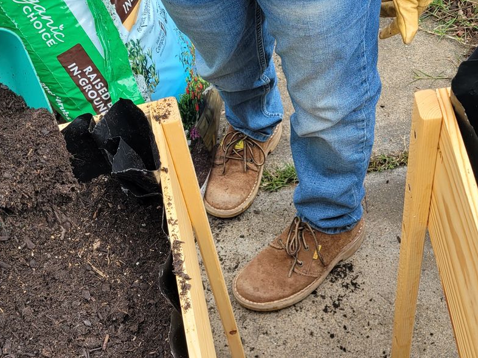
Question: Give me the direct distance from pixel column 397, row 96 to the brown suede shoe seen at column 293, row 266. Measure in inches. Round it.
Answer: 20 inches or so.

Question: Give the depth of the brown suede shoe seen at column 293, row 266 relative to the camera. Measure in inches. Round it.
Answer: Close to 60 inches.

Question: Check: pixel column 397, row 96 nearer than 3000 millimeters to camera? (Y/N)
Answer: Y

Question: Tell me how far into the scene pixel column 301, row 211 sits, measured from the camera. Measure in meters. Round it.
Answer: Depth: 1.51 meters.

